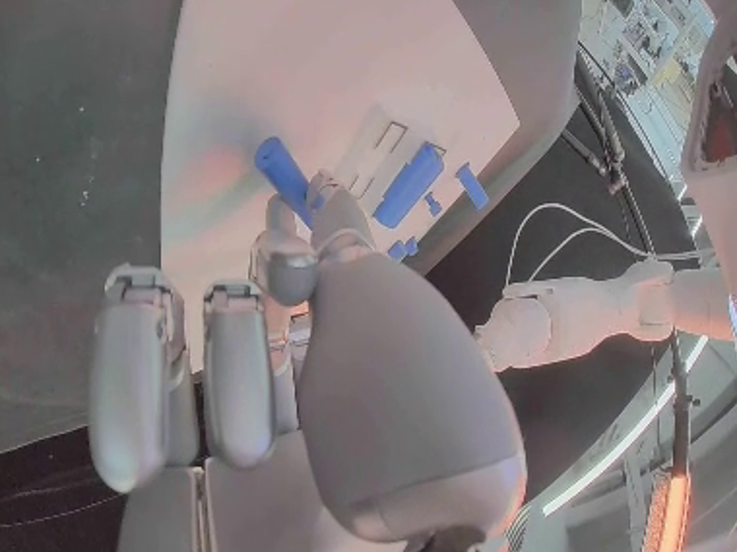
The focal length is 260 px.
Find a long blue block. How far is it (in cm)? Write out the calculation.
Pixel: (408, 184)
Endpoints: (381, 221), (440, 149)
Span in pixels = sqrt((440 - 381)^2 + (221 - 149)^2) = 93 px
Physical span: about 6.4 cm
Depth = focal length * physical span / span in pixels = 260 * 6.4 / 93 = 17.9 cm
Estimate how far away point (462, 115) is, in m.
0.20
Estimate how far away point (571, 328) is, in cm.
30.6
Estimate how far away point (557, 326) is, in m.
0.32
